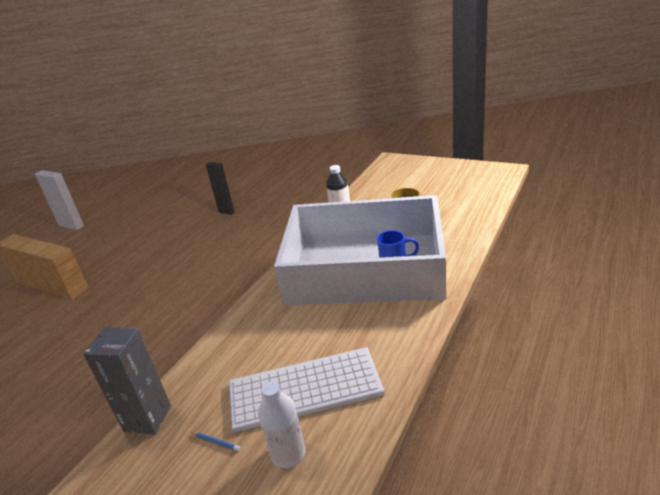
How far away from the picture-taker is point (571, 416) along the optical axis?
6.202ft

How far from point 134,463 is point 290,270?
1.702 feet

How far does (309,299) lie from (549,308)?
1.478 m

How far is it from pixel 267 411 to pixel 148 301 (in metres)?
2.103

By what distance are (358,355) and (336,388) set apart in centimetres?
10.0

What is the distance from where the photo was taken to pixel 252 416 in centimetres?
102.8

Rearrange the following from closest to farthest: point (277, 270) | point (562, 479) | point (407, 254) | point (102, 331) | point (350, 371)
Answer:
point (102, 331)
point (350, 371)
point (277, 270)
point (407, 254)
point (562, 479)

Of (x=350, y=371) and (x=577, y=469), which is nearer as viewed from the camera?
(x=350, y=371)

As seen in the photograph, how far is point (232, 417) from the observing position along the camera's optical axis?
1037 millimetres

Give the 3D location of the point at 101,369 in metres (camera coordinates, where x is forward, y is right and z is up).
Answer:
(0.956, -0.410, -0.218)

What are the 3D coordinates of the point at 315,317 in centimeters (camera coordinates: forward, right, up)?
(127.7, -3.5, -16.7)

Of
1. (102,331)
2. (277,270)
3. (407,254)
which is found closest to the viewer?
(102,331)

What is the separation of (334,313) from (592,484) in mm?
1076

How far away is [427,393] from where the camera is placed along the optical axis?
2.056 m

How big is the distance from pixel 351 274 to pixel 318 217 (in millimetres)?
308

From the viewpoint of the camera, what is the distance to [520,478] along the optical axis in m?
1.719

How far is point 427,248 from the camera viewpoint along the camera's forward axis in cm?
145.3

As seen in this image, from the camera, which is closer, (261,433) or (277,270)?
(261,433)

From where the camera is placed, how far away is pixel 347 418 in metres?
1.015

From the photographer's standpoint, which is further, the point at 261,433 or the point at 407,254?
the point at 407,254

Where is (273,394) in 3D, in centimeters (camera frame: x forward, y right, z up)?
(86.7, -9.2, -23.9)

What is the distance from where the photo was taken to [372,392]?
3.423ft

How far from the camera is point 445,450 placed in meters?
1.839
